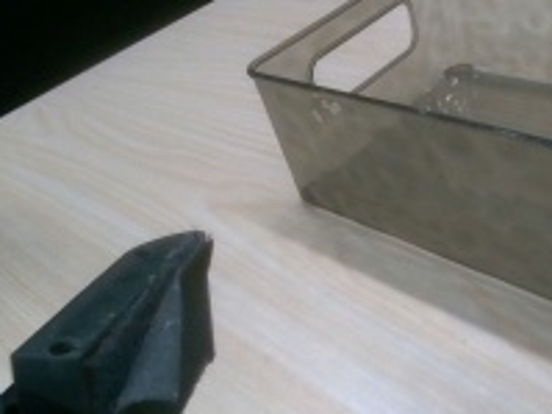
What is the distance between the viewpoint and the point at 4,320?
0.323m

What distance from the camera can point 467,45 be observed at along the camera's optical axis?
36.1 centimetres

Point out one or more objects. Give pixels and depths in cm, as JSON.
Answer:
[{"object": "bin", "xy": [489, 198], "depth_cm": 20.6}]

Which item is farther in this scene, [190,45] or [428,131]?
[190,45]

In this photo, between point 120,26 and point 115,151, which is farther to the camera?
point 120,26

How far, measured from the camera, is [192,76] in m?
0.493

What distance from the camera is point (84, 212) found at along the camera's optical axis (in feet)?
1.252

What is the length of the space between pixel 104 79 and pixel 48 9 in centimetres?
61.4

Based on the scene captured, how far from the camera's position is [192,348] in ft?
0.305

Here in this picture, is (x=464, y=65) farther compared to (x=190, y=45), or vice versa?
(x=190, y=45)

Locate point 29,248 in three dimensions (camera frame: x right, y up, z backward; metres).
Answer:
(-0.137, -0.024, -0.369)

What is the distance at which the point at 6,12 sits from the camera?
1.030 metres

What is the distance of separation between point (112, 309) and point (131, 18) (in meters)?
1.187

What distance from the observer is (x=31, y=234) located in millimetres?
379

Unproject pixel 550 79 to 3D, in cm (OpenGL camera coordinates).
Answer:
(15.9, 7.5, -33.0)

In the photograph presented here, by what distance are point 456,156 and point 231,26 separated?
15.58 inches

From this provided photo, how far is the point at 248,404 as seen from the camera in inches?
9.13

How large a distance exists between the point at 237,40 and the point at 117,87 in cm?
10.5
